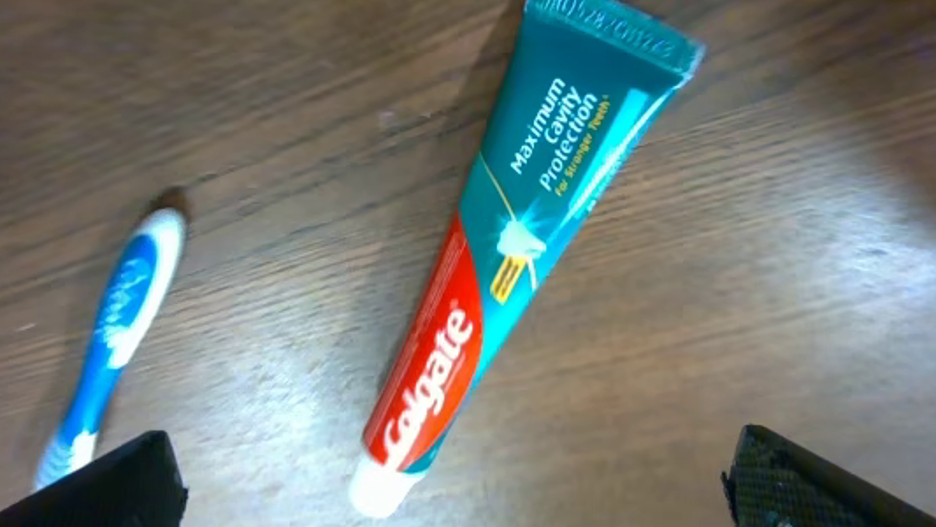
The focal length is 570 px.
Query: The toothpaste tube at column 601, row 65: lateral and vertical shift needed to align the TCP?
Result: right: 28 mm, up: 57 mm
Query: how far the blue-white toothbrush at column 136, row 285 from gripper fingers
Result: 91 mm
Query: Quick check: fingertips to the toothpaste tube, along the approach axis, how far?
Result: 43 mm
